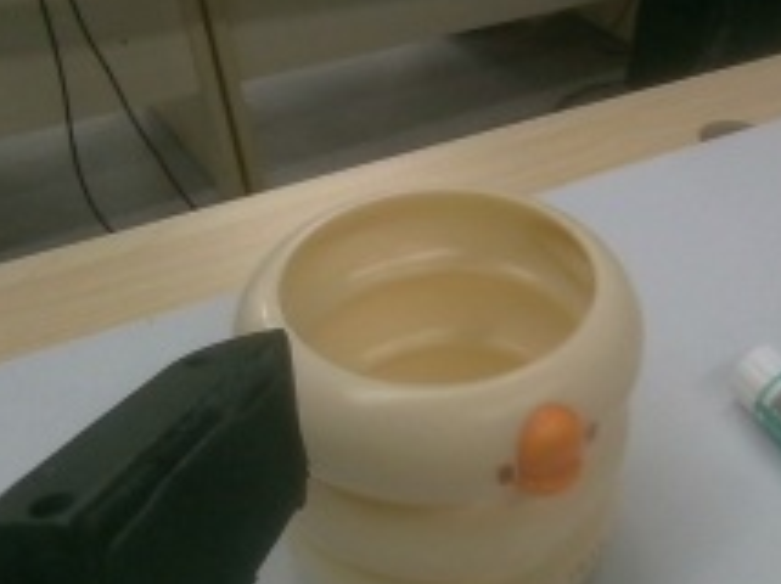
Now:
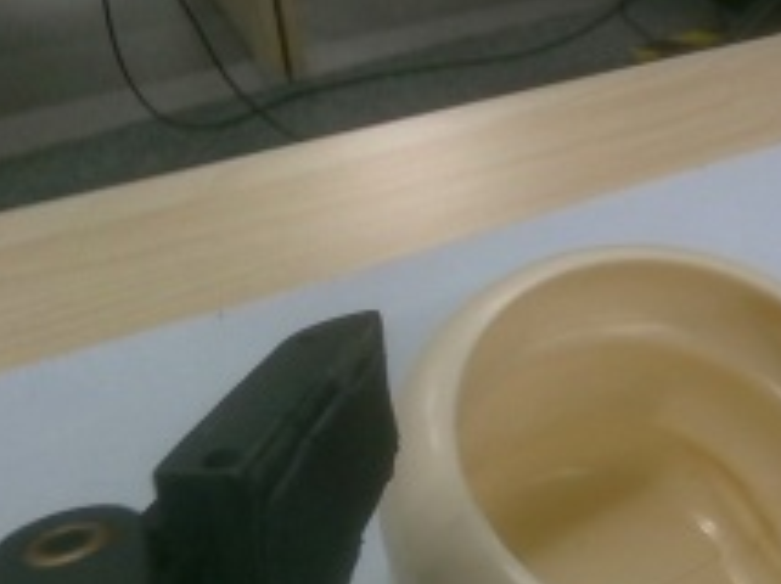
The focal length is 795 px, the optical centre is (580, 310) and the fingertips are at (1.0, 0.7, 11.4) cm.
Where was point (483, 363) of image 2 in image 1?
[306, 279]
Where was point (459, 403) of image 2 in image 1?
[280, 292]
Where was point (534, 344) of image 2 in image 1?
[352, 273]
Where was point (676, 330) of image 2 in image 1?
[465, 250]
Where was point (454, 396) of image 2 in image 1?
[275, 288]
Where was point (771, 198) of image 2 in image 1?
[618, 203]
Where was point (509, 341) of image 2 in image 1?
[327, 270]
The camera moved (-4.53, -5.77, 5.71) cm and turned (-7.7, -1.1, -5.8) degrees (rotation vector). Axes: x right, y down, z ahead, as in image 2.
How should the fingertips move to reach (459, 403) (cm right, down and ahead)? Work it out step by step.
In image 1: (280, 292)
Lens distortion: small
Corrected for the turn = (280, 292) rotated by (7.7, 1.1, 5.8) degrees = (302, 155)
Disparity in y = 155 − 403 = -248 px
Pixels from centre = 155 − 310 = -155 px
Depth = (focal length × move down − pixels from centre × move ahead) / disparity = (795 × (-5.77) − (-155) × 5.71) / (-248) = (-4587.15 − (-885.05)) / (-248) = -3702.1 / (-248) = 14.9 cm
Right of the camera = (x − centre x) × depth / focal length = (459 − 580) × 14.9 / 795 = -2.3 cm
Down from the camera = (y − centre y) × depth / focal length = (403 − 310) × 14.9 / 795 = 1.7 cm
Offset = (right, down, depth) − fingertips = (-2.3, 1.7, 14.9) − (1.0, 0.7, 11.4) = (-3.3, 1.0, 3.5) cm
Between the fingers? no
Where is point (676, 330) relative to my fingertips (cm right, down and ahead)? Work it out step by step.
In image 1: (465, 250)
Lens distortion: small
Corrected for the turn = (465, 250) rotated by (7.7, 1.1, 5.8) degrees = (491, 130)
Disparity in y = 130 − 330 = -200 px
Pixels from centre = 130 − 310 = -180 px
Depth = (focal length × move down − pixels from centre × move ahead) / disparity = (795 × (-5.77) − (-180) × 5.71) / (-200) = (-4587.15 − (-1027.8)) / (-200) = -3559.35 / (-200) = 17.8 cm
Right of the camera = (x − centre x) × depth / focal length = (676 − 580) × 17.8 / 795 = 2.1 cm
Down from the camera = (y − centre y) × depth / focal length = (330 − 310) × 17.8 / 795 = 0.4 cm
Offset = (right, down, depth) − fingertips = (2.1, 0.4, 17.8) − (1.0, 0.7, 11.4) = (1.1, -0.3, 6.4) cm
Between the fingers? no
